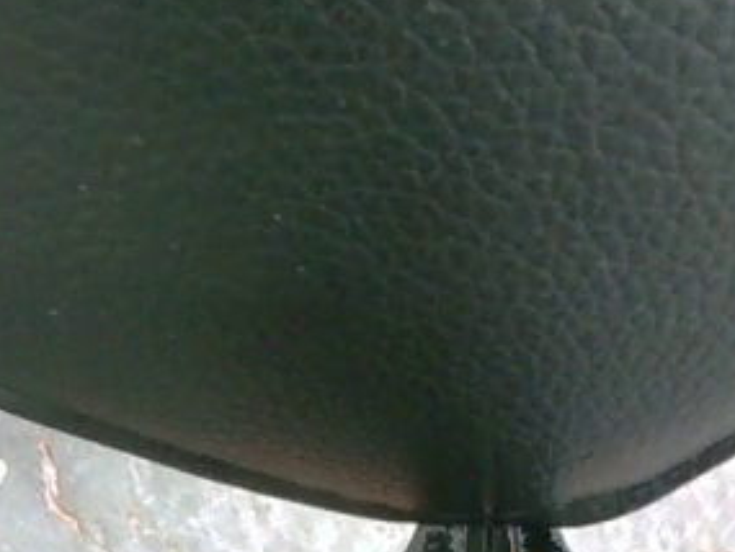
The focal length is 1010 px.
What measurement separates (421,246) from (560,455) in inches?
1.28

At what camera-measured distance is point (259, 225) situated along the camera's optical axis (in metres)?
0.087

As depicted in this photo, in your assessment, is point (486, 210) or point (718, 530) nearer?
point (486, 210)

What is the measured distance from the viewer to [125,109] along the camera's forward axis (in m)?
0.081

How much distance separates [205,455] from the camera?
0.369 ft

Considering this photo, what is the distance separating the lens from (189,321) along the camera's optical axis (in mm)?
97

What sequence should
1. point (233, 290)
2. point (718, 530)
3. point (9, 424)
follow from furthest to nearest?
point (718, 530) → point (9, 424) → point (233, 290)

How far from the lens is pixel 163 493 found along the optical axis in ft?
1.159

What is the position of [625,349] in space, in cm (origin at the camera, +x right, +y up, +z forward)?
(2.4, -0.7, 9.3)

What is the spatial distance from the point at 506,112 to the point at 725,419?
0.044 meters

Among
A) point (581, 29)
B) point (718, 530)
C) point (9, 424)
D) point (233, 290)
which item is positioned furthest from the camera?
point (718, 530)

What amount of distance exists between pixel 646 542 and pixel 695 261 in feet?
1.617

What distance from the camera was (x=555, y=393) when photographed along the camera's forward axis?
9.8 cm

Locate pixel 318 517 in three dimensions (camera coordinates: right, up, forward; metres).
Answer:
(-0.019, -0.095, 0.395)

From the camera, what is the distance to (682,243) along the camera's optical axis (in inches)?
3.29

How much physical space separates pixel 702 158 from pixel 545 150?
0.041 ft

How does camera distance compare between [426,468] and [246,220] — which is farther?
[426,468]

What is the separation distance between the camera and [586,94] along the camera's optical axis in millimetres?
75

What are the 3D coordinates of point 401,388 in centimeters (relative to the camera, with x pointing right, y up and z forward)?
(0.3, -1.1, 10.0)

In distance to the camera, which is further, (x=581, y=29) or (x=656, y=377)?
(x=656, y=377)

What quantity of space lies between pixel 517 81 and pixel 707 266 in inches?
0.99

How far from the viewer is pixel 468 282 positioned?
3.51 inches
